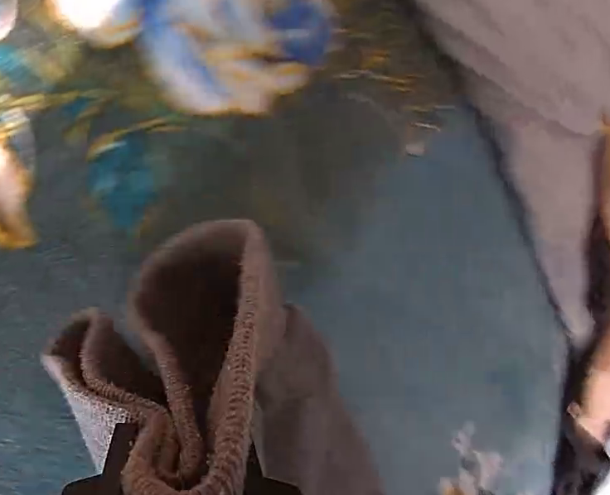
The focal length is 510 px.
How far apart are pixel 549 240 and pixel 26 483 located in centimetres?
44.5

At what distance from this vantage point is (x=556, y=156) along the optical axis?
40.8cm

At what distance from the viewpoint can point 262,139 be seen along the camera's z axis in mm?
270

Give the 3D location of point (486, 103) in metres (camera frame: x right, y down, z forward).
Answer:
(0.158, -0.121, 0.402)

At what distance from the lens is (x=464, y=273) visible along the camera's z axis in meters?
0.362

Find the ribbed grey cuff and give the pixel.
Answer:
(205, 385)

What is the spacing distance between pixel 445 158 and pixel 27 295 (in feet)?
0.979

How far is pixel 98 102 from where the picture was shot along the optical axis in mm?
219

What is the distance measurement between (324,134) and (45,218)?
0.546 ft

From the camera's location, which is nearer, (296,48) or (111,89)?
(111,89)

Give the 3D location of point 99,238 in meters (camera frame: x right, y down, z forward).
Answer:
(-0.089, -0.005, 0.209)

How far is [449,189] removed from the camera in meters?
0.364

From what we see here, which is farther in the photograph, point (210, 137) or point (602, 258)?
point (602, 258)

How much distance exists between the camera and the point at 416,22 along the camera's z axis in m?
0.390

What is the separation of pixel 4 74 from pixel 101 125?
0.172 feet

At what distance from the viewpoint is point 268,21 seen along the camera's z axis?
290 mm

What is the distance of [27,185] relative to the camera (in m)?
0.193
